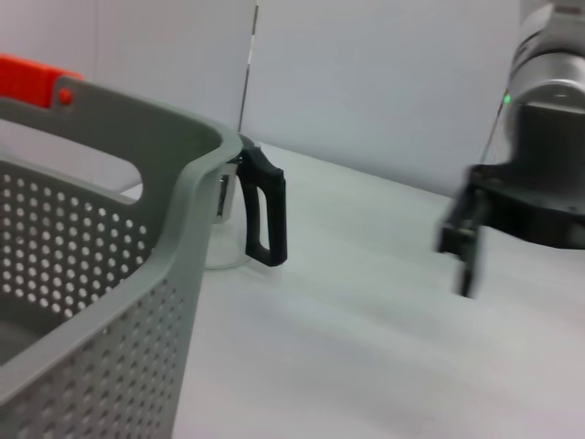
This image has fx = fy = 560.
Q1. What's the distance to point column 500, row 403 from the camera position (cm)? Digits only.
A1. 43.0

Q2. whether point column 448, row 364 is farther from the viewer than point column 204, row 373
A2. Yes.

Q3. What's the distance from my viewpoint to point column 339, row 46 (cm)? Digits only.
A3. 81.9

Q4. From point column 339, row 46, how far is point column 84, row 155 (cm)? Digits only.
A4. 42.2

Q5. How much distance separates the camera from point column 292, row 166 (cm)? Digits only.
A5. 83.1

Q6. Can you tell how far point column 84, row 155 is from the camera (cm)? Digits only.
A6. 57.1

Q7. What is the depth value of point column 563, row 306 (cm)? Digits only.
A7. 59.3

